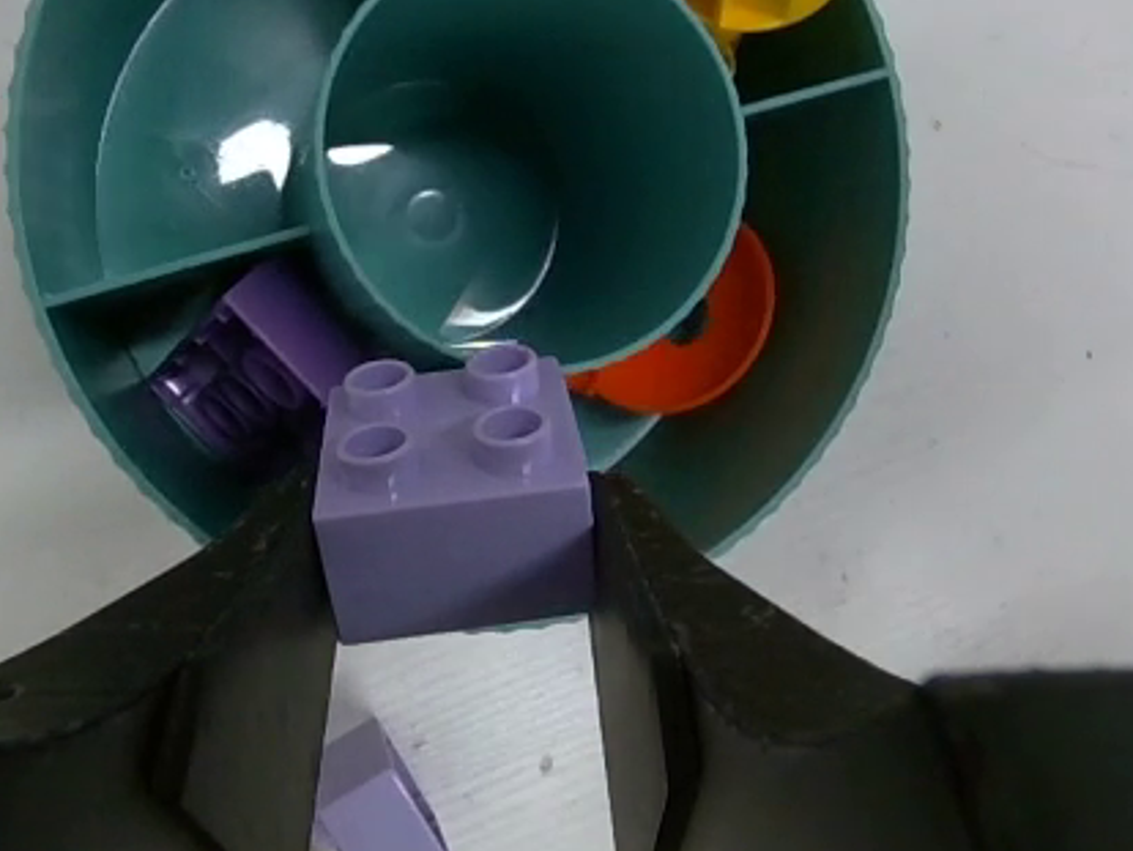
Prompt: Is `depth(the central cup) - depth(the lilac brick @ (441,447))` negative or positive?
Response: positive

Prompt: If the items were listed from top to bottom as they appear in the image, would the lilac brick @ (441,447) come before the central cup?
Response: no

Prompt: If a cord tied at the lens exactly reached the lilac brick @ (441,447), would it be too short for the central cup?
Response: yes

